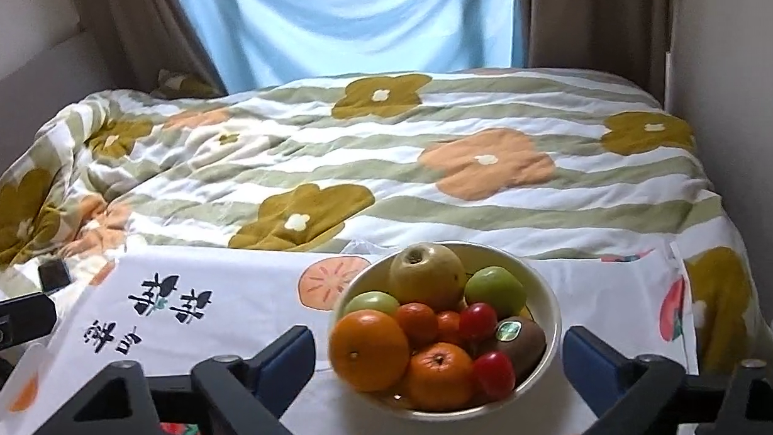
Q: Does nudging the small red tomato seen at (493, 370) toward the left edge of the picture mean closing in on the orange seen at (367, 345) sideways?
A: yes
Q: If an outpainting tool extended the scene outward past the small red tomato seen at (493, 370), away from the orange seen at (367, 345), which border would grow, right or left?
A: right
